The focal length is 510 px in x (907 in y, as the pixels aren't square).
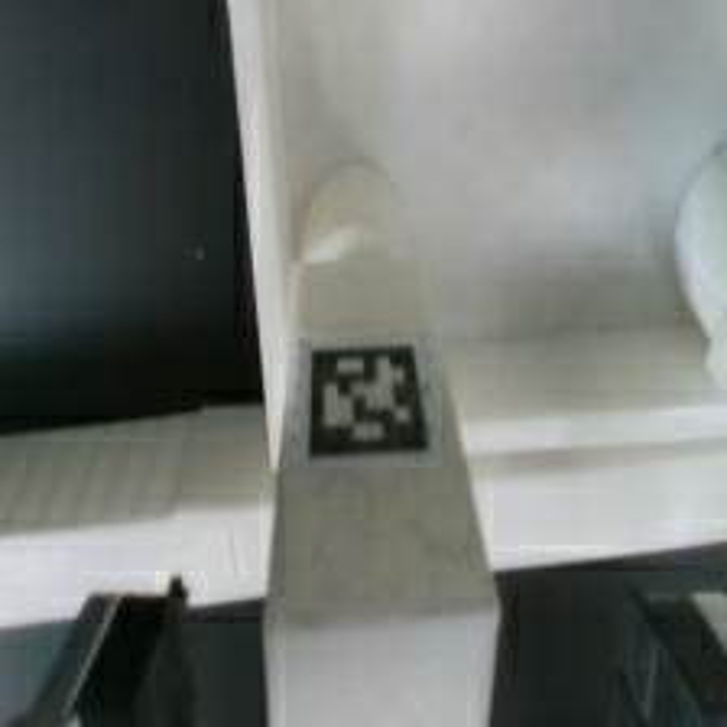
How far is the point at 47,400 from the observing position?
0.576 feet

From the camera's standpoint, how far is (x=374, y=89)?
0.474ft

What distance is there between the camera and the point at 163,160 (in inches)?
5.94

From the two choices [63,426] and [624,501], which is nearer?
[624,501]

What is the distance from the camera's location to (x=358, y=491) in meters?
0.081

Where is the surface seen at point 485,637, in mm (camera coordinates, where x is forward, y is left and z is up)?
(70, -16, -21)

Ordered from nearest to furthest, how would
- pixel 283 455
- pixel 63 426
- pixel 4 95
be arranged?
1. pixel 283 455
2. pixel 4 95
3. pixel 63 426

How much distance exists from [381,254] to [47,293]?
10.9 centimetres

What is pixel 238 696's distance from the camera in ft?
0.726

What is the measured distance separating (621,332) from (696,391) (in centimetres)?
2.4

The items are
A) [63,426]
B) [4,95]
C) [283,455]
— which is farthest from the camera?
[63,426]

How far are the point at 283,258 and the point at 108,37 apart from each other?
0.059m

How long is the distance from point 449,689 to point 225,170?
0.113m

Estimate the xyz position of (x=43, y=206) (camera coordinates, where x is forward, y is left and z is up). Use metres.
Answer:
(0.155, 0.098, 0.026)

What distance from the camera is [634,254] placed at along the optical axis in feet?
0.530

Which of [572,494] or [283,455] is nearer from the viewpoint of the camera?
[283,455]

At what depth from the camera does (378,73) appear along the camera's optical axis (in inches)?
5.63

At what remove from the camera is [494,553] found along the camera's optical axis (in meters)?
0.161

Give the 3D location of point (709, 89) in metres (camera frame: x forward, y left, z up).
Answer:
(0.146, -0.097, 0.043)

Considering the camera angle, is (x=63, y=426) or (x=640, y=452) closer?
(x=640, y=452)

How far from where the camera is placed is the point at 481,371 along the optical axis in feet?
0.534

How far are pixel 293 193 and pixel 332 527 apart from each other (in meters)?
0.089

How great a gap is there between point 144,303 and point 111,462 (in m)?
0.032
